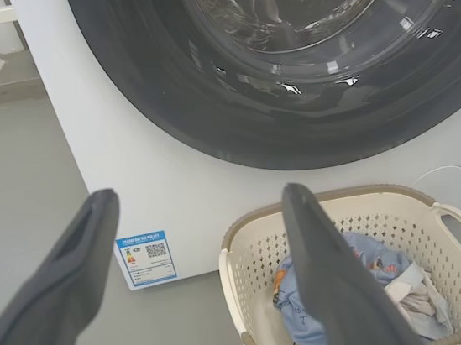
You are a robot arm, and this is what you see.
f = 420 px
The physical width of the blue sticker comes out to 61 millimetres.
The range from the camera to the blue sticker is 544 millimetres.
Straight-line distance, the basket at x=385, y=211 to the blue sticker at x=143, y=249: 325 millimetres.
